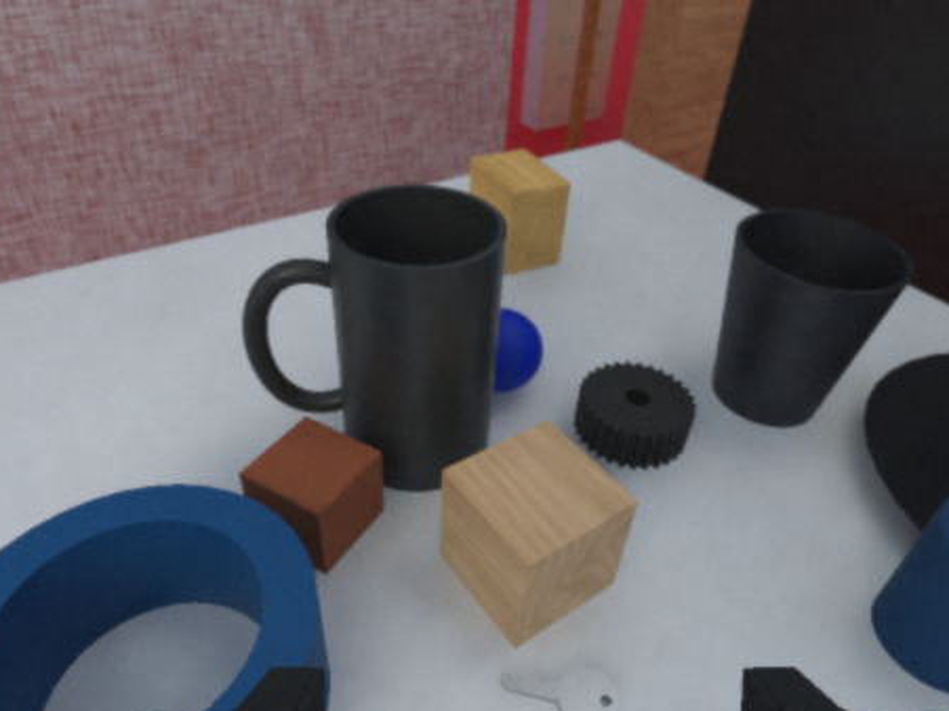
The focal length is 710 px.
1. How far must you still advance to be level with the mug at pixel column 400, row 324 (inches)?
4.9 in.
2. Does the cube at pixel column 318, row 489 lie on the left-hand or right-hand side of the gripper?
Left.
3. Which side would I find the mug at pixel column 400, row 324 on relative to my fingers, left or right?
Left.
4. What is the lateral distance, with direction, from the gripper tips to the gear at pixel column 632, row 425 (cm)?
5.8 cm right.
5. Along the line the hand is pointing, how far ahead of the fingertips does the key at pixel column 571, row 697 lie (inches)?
3.8 in.
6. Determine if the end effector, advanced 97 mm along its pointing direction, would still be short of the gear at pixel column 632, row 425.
Yes.
